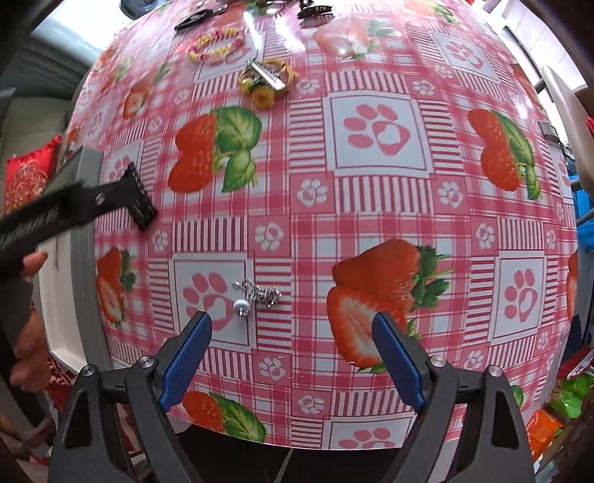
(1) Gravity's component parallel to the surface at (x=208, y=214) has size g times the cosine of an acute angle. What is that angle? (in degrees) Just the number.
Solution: 90
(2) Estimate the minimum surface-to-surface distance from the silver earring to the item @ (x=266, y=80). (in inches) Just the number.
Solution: 5.1
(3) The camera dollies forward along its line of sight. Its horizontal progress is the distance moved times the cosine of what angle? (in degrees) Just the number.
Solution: 79
